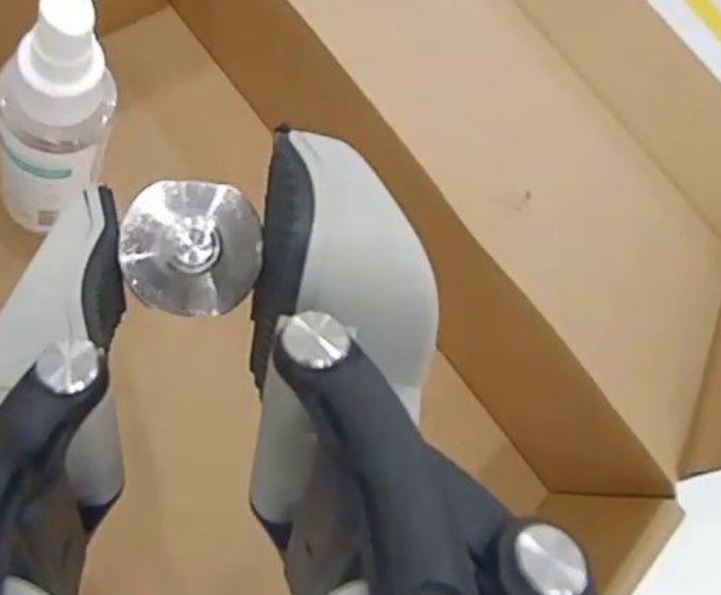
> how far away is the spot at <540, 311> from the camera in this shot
Looks like 29.2 centimetres.
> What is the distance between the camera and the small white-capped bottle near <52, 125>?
Depth: 18.8 centimetres.
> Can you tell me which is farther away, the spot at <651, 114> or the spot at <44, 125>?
The spot at <651, 114> is the more distant one.
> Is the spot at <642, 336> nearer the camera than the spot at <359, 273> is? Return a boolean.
False
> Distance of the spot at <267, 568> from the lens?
Around 28.4 centimetres.
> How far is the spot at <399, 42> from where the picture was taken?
Around 31.3 centimetres.
